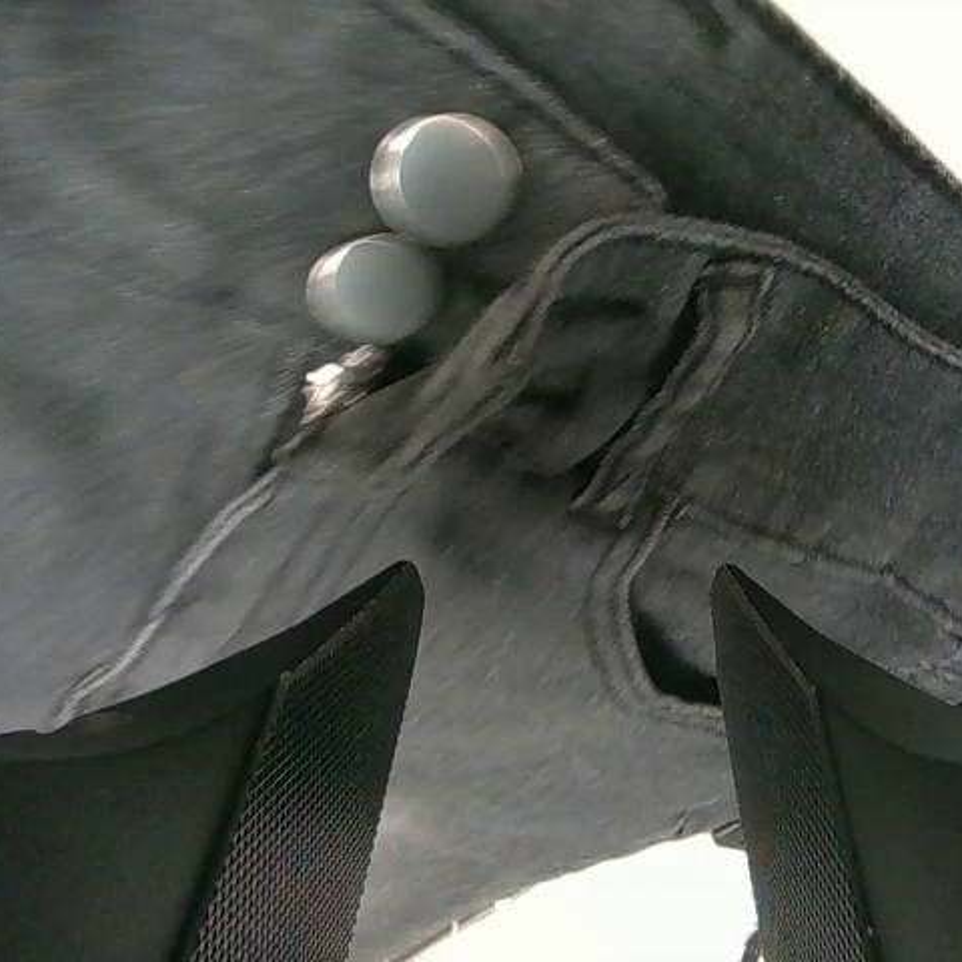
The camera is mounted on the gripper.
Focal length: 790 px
<question>Figure out the distance from the fingertips to the black cloth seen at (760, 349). [centimetres]</question>
<answer>5.6</answer>
